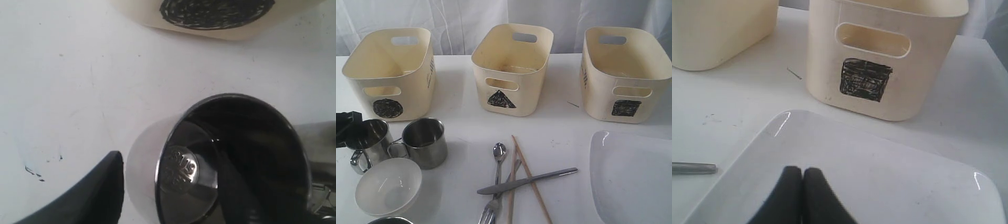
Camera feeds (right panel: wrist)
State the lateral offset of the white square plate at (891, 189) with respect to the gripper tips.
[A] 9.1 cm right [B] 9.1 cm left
A
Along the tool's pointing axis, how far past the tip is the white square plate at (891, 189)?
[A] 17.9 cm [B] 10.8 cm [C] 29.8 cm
A
